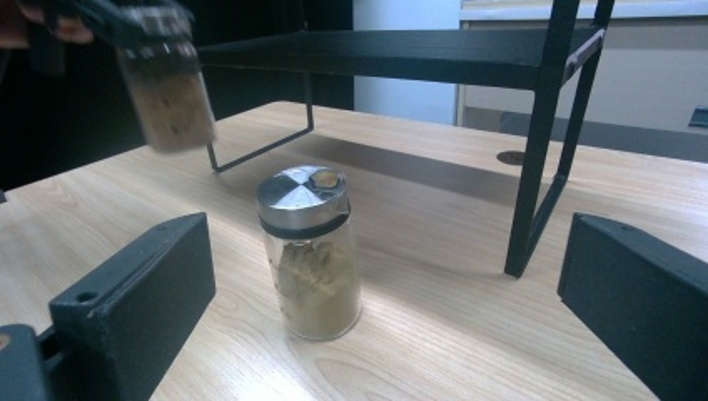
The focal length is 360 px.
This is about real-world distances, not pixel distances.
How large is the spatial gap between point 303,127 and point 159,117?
21.01 inches

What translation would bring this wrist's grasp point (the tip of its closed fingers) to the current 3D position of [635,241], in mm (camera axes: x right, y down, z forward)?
(52, 2, -35)

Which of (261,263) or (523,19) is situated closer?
(261,263)

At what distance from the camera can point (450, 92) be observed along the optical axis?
1.81m

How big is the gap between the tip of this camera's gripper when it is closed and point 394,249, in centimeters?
31.1

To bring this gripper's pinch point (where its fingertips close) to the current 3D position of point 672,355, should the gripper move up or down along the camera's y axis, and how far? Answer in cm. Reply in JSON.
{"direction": "down", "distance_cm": 2.2}

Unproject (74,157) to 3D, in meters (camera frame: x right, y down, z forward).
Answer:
(-0.680, -0.104, 0.878)

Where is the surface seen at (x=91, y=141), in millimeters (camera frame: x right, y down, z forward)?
(-652, -147, 896)

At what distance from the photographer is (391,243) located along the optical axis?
42.8 cm

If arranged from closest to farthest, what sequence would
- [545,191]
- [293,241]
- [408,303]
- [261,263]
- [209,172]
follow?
[293,241] → [408,303] → [261,263] → [545,191] → [209,172]

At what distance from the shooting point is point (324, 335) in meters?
0.31

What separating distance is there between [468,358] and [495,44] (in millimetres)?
312

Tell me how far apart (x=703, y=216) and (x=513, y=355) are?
0.34 metres

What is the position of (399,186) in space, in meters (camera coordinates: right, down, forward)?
(0.071, -0.022, 0.558)

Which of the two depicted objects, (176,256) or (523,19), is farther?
(523,19)

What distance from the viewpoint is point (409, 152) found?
0.67 m

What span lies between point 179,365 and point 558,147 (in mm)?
658

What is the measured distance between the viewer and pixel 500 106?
5.537 feet

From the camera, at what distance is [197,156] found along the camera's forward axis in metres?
0.73

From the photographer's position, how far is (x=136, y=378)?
0.212 feet

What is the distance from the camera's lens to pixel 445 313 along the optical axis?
0.33 metres

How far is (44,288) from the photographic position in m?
0.40

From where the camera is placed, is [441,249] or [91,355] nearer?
[91,355]

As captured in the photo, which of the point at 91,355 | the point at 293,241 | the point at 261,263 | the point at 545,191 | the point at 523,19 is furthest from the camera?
the point at 523,19

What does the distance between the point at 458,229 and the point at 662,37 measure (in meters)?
1.34

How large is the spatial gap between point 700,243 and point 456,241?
254 mm

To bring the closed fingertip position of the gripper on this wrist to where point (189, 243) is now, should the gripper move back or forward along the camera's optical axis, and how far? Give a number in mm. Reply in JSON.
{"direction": "back", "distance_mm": 29}
